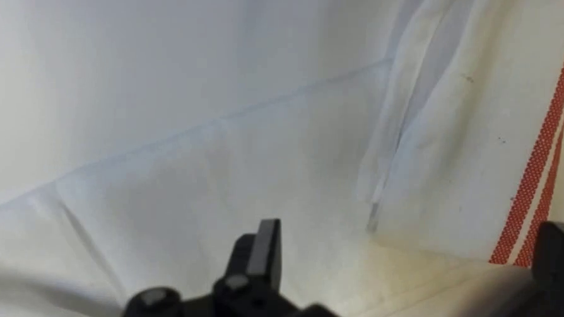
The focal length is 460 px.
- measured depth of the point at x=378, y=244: 253 millimeters
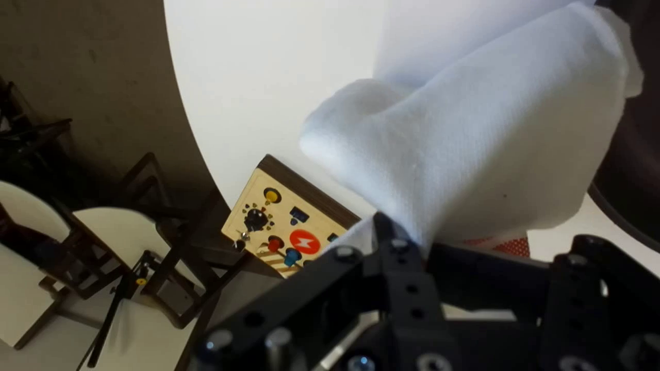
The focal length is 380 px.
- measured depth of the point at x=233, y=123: 436 millimeters
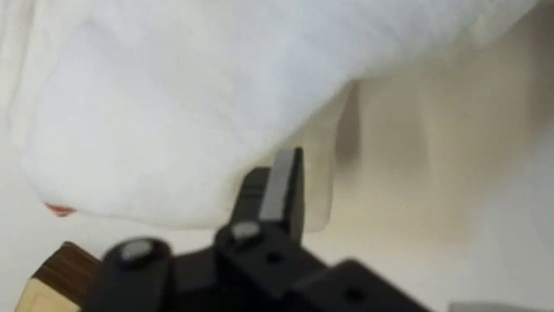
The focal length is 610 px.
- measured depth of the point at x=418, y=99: 243 millimeters
